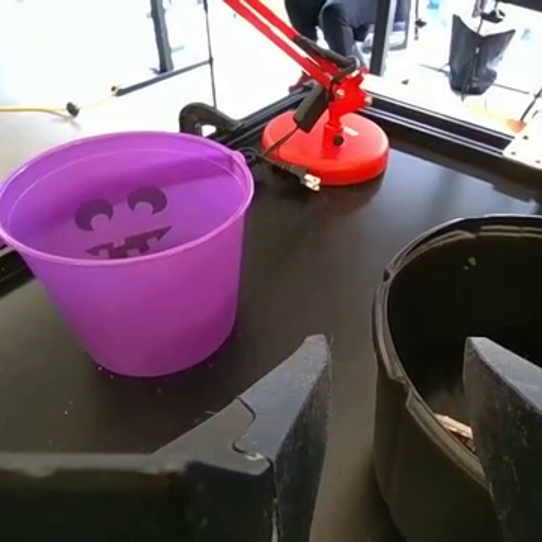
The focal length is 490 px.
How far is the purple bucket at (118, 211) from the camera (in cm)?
33.4
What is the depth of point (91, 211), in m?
0.350
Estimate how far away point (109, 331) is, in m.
0.288
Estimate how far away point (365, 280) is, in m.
0.420
